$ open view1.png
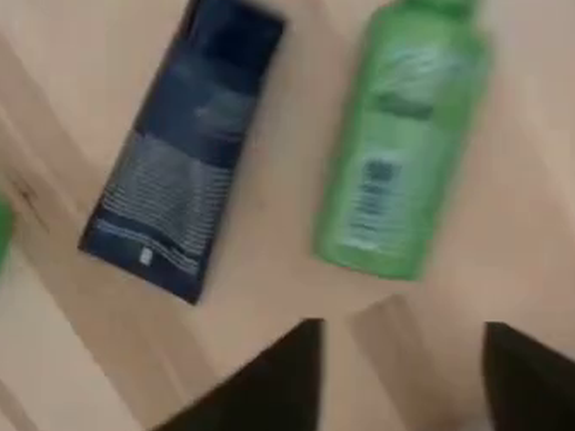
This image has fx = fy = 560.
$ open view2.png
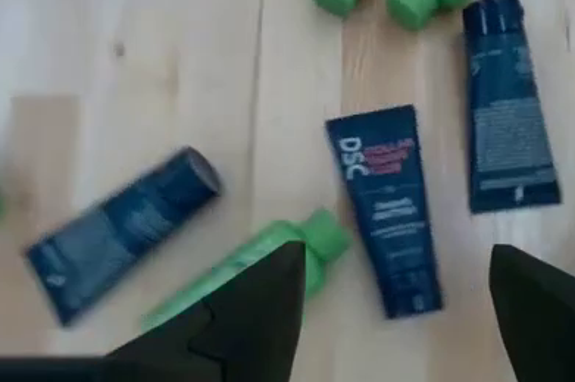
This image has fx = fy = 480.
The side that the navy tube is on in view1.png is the left.
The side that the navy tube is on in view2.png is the right.
